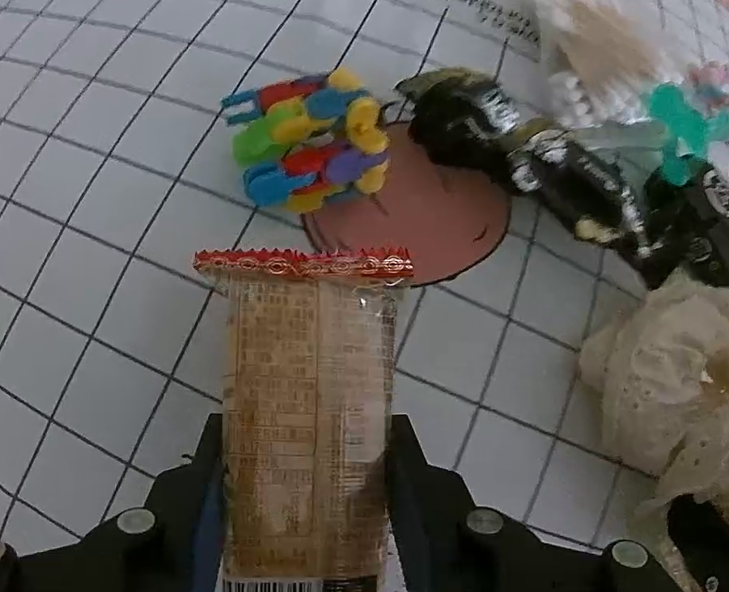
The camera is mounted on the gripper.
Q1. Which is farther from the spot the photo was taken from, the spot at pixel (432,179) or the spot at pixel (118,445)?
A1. When the spot at pixel (432,179) and the spot at pixel (118,445) are compared by camera distance, the farther is the spot at pixel (432,179).

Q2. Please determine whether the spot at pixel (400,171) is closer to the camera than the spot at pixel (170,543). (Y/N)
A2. N.

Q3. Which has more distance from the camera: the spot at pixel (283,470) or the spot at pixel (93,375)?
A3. Of the spot at pixel (93,375) and the spot at pixel (283,470), the more remote from the camera is the spot at pixel (93,375).

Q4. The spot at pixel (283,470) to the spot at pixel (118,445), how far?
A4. The Euclidean distance from the spot at pixel (283,470) to the spot at pixel (118,445) measures 8.5 cm.

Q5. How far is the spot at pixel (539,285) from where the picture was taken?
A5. Seen from the camera, the spot at pixel (539,285) lies at a depth of 19.3 cm.

